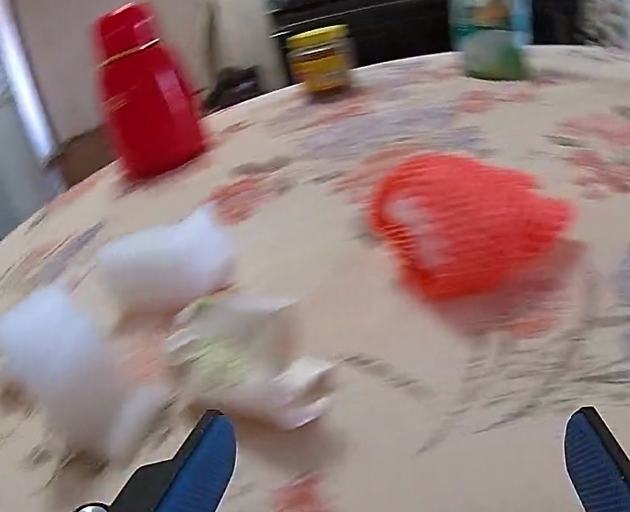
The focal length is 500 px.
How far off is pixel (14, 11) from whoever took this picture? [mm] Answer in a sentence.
The estimated depth of pixel (14, 11) from the camera is 3366 mm.
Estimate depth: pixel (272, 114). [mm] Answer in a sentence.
The z-distance from the camera to pixel (272, 114) is 761 mm.
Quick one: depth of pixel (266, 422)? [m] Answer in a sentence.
Looking through the camera, pixel (266, 422) is about 0.236 m away.
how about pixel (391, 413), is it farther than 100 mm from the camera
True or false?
true
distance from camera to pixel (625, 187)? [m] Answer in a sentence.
The estimated depth of pixel (625, 187) from the camera is 0.330 m.
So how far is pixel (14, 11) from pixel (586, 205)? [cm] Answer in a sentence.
Measured in 3D, the distance from pixel (14, 11) to pixel (586, 205) is 463.6 cm.
